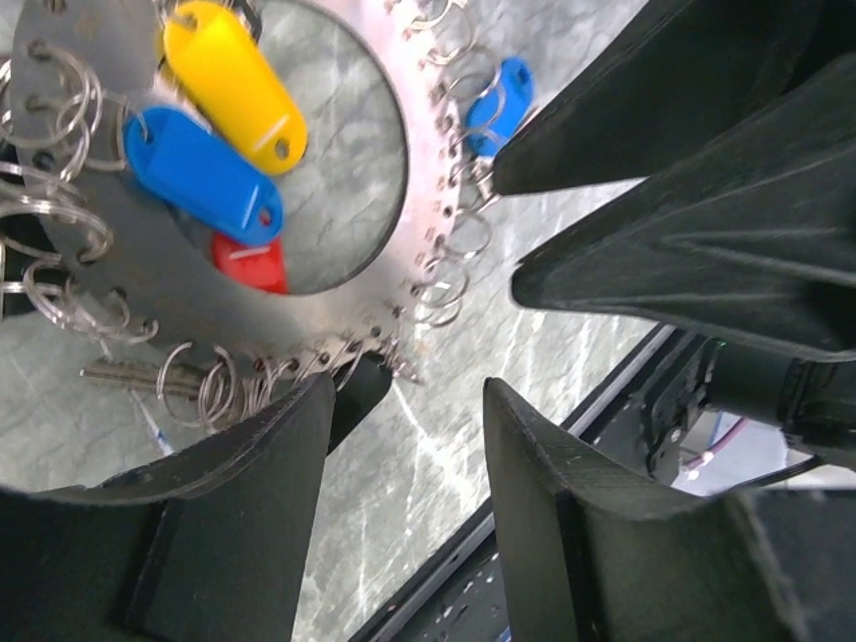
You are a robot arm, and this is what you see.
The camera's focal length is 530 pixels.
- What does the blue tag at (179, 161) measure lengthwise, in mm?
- 49 millimeters.
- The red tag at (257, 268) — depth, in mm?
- 159 millimeters.
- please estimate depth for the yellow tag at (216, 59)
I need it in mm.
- 132 millimeters.
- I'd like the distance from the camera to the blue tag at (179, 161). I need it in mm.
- 130 millimeters.
